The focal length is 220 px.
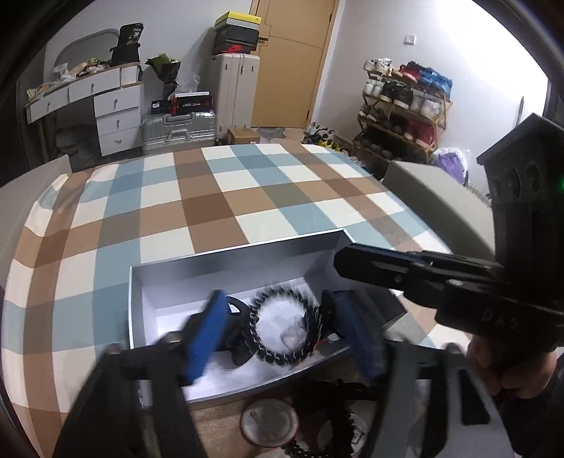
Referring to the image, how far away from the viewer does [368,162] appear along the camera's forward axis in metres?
1.529

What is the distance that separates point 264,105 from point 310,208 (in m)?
2.053

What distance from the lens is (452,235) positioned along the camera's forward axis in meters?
0.350

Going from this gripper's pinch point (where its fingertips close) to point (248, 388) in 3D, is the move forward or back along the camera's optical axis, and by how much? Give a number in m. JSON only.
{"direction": "back", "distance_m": 0.042}

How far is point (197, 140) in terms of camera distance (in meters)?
1.168

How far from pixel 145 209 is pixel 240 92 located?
55.21 inches

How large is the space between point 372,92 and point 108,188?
64.85 inches

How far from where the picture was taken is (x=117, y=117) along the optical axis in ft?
3.080

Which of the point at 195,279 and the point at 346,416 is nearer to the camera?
the point at 346,416

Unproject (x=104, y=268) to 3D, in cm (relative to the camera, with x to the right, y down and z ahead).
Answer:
(-19.9, 3.1, 18.1)

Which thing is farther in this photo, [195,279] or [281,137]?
[281,137]

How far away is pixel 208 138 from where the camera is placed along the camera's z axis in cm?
119.8

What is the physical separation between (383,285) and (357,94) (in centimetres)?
219.2

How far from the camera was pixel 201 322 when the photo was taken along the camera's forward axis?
0.275 feet

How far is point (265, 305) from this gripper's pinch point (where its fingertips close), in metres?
0.065

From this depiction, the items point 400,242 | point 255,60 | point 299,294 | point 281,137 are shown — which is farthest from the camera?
point 281,137

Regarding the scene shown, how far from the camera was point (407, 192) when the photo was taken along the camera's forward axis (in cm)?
44.3

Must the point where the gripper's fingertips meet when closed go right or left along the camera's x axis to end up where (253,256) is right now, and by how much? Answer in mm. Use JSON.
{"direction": "left", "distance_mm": 23}

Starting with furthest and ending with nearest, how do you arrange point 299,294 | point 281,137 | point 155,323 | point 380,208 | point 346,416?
point 281,137
point 380,208
point 299,294
point 155,323
point 346,416

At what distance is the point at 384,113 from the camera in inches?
51.58

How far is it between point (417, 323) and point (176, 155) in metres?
0.502

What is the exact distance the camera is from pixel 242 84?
1.203 meters

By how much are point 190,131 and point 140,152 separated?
47.1cm

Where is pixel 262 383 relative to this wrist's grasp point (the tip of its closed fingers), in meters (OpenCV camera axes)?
(-0.010, 0.036, -0.039)

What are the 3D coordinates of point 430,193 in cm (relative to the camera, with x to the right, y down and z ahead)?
(32.4, -10.3, 38.9)

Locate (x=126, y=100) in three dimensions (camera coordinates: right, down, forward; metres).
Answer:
(-1.009, -0.904, 0.901)

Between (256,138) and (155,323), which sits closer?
(155,323)
